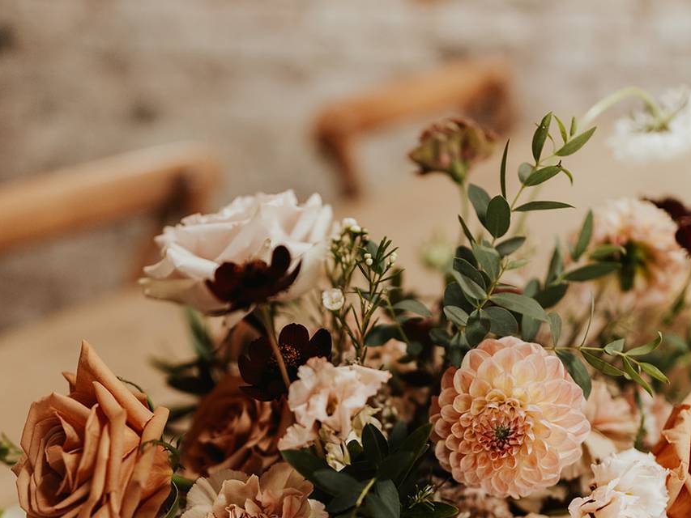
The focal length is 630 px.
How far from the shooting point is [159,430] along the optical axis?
15.9 inches

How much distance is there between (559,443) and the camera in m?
0.39

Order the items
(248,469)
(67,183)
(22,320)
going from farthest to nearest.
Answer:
(22,320)
(67,183)
(248,469)

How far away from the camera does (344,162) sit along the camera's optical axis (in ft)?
5.45

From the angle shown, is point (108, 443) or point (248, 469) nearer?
point (108, 443)

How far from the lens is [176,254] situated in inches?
16.6

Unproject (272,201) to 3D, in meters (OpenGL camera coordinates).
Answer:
(-0.05, 0.04, -0.46)

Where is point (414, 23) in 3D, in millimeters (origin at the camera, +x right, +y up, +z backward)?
(288, 982, -2621)

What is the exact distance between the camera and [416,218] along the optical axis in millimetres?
1333

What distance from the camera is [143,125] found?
2255mm

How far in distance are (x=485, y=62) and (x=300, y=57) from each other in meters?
0.74

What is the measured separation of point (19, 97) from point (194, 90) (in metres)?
0.57

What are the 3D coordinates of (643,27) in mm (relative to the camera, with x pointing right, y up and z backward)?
(1171, 912, -2446)

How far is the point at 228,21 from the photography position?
2.32 m

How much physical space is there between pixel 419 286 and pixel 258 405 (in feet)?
1.86

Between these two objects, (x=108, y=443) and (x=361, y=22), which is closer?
(x=108, y=443)

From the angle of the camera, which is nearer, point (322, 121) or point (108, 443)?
point (108, 443)

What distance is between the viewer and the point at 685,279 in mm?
784

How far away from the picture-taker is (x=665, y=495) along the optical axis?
404mm

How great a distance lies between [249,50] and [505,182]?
2087 millimetres

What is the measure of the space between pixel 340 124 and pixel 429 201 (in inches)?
16.3

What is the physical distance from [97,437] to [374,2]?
2.44 metres

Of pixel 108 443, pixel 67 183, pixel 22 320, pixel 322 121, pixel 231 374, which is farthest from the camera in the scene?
pixel 22 320
